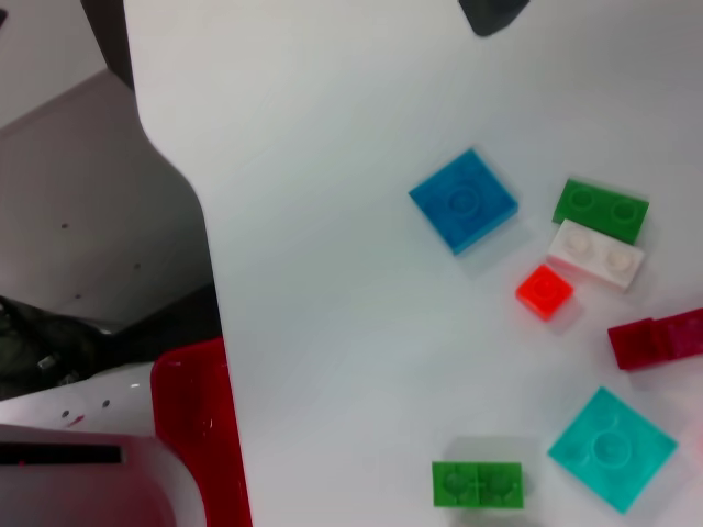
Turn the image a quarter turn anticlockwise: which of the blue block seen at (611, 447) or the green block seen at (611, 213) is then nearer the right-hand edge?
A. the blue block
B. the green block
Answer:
A. the blue block
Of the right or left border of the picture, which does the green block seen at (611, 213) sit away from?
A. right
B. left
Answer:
B. left
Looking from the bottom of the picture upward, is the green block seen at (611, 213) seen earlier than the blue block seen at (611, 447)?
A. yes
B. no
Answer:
B. no
